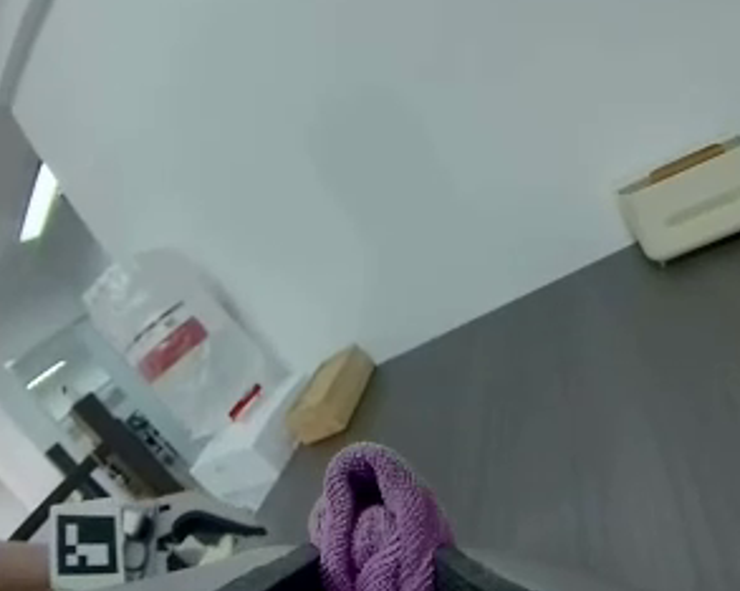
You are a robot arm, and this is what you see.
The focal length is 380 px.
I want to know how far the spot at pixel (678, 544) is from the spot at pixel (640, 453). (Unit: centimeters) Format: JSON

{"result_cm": 10.1}

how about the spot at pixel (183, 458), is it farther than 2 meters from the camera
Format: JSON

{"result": true}

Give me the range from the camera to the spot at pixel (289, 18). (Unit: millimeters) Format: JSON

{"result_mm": 661}

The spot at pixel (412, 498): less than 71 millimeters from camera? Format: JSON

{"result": false}

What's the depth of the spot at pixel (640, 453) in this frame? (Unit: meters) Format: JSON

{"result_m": 0.286}

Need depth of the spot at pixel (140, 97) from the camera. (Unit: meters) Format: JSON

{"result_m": 0.814}

